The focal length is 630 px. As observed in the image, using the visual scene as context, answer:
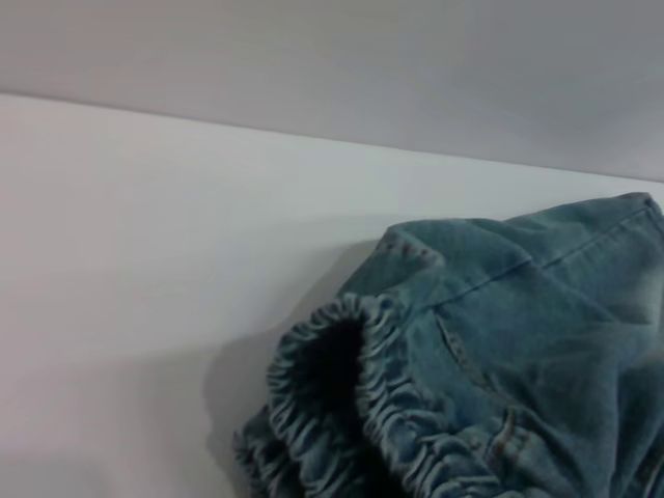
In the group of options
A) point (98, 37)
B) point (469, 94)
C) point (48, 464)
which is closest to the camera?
point (48, 464)

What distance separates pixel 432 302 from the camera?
33.2 centimetres

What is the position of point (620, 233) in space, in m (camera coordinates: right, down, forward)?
(0.234, -0.014, 0.505)

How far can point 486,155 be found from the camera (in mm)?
506

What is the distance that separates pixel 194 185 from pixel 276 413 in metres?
0.15

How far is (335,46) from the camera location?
358mm

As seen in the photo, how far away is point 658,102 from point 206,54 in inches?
16.00

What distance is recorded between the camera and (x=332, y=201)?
15.10 inches

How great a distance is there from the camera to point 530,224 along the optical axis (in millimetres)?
467

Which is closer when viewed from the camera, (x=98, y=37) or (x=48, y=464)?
(x=48, y=464)

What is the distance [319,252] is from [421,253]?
0.196ft

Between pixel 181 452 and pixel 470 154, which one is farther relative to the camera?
pixel 470 154

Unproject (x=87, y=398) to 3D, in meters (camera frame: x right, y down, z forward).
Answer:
(-0.087, 0.054, 0.234)

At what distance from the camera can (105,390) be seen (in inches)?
9.40

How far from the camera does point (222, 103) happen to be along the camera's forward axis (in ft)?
1.20

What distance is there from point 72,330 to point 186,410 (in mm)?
54

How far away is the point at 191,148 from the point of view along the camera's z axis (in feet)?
1.16
